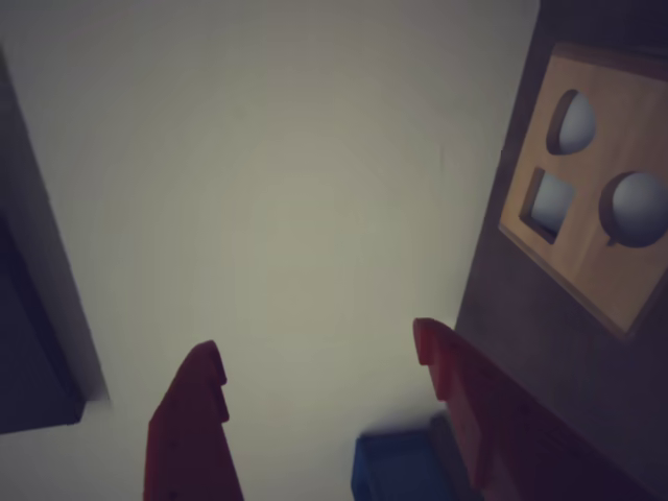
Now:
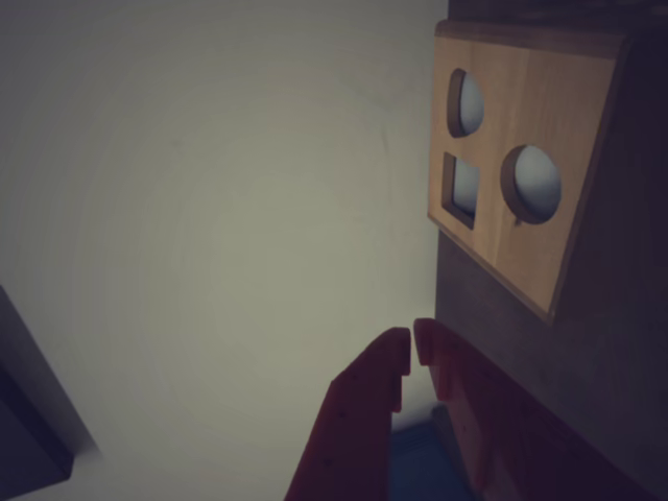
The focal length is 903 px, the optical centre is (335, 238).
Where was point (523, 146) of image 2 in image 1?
[631, 173]
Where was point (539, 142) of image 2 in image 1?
[653, 171]
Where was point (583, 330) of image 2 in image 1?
[645, 353]
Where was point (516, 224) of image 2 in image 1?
[608, 245]
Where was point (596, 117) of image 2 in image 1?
out of view
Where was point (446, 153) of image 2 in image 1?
[537, 168]
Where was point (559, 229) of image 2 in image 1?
[660, 253]
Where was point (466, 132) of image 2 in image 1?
[564, 150]
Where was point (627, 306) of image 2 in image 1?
out of view
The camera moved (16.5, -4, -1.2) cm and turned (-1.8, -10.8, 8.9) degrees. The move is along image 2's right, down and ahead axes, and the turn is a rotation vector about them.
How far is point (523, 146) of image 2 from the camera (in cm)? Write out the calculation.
Same point in image 1: (631, 173)
Lens distortion: small
With the camera's turn undone = (631, 173) rotated by (1.8, 10.8, -8.9) degrees = (818, 75)
Shift in x = 818 - 523 = 295 px
Pixels from centre = 818 - 335 = 483 px
Depth = (focal length * move right - pixels from centre * move ahead) / shift = (903 * 16.5 - 483 * (-1.2)) / 295 = (14899.5 - (-579.6)) / 295 = 15479.1 / 295 = 52.5 cm
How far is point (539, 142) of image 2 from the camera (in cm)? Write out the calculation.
Same point in image 1: (653, 171)
Lens distortion: small
With the camera's turn undone = (653, 171) rotated by (1.8, 10.8, -8.9) degrees = (843, 68)
Shift in x = 843 - 539 = 304 px
Pixels from centre = 843 - 335 = 508 px
Depth = (focal length * move right - pixels from centre * move ahead) / shift = (903 * 16.5 - 508 * (-1.2)) / 304 = (14899.5 - (-609.6)) / 304 = 15509.1 / 304 = 51.0 cm
